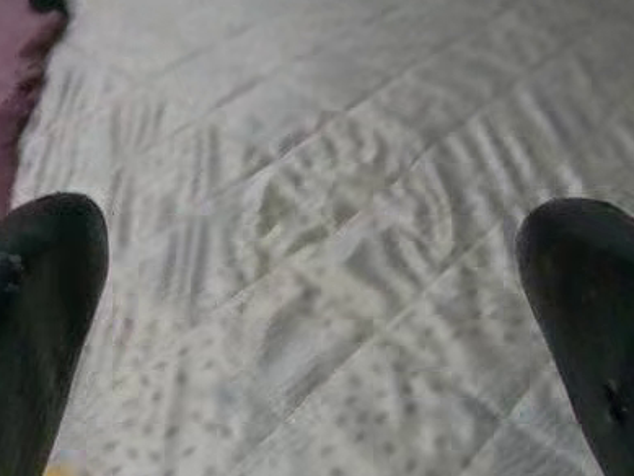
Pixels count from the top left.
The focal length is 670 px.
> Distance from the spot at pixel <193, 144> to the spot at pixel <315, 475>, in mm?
Around 332 mm.
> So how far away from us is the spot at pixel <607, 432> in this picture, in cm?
Roughly 8.4 cm.
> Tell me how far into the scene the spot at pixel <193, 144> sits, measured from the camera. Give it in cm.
The depth is 61.5 cm.
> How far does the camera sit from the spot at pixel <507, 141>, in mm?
636 mm, roughly.
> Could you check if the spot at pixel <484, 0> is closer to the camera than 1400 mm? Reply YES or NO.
YES.
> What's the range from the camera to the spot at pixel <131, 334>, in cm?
46.5 cm or so.
